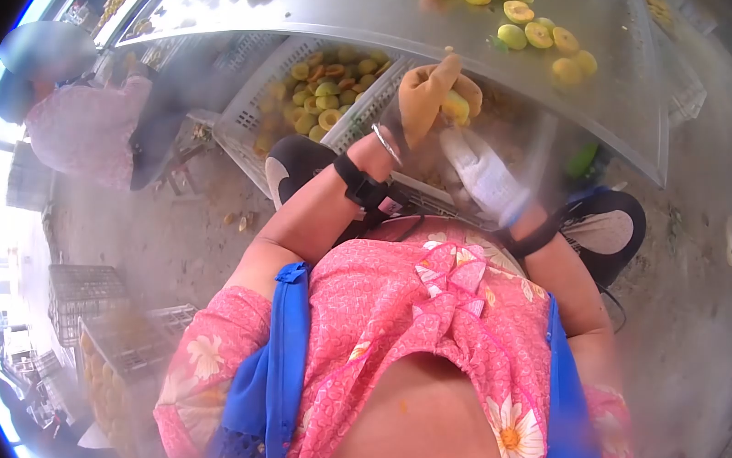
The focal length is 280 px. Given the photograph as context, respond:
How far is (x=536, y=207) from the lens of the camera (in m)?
0.811

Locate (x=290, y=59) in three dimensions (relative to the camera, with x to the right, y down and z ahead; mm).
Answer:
(-239, -512, 718)

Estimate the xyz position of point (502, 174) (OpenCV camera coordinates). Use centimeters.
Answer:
(15.7, -6.5, 29.6)

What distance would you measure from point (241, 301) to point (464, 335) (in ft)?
0.570

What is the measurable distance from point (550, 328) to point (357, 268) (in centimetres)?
18.0

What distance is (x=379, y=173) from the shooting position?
1.103ft

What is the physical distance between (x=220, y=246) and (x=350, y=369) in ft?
3.213

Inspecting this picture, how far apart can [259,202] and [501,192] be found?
2.689 feet

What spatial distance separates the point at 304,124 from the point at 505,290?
631mm

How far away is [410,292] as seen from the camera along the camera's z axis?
21.4cm

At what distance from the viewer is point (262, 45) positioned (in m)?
0.852

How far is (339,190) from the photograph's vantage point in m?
0.324

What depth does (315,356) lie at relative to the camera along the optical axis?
153 mm

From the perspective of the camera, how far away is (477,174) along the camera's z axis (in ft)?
0.966

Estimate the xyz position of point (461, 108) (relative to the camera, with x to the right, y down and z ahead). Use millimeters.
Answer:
(113, -147, 302)

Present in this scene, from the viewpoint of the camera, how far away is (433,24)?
1.484ft

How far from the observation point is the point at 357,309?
0.201 meters
